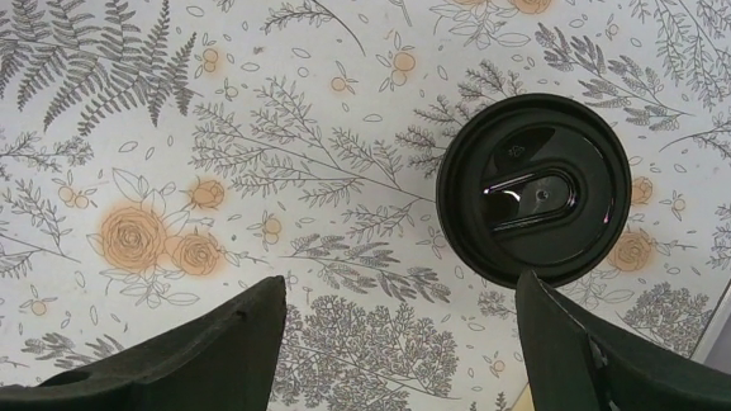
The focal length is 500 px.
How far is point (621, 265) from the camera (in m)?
0.327
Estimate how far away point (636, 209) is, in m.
0.322
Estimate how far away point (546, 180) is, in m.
0.216
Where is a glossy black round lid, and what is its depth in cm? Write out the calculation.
Position in the image: (533, 185)
Opposite edges: (437, 190), (630, 190)
Size in the image = 630 - 437 = 193 px
True size ≈ 8.5 cm
Distance from the camera = focal length × true size / size in the image = 500 × 8.5 / 193 = 22.0 cm
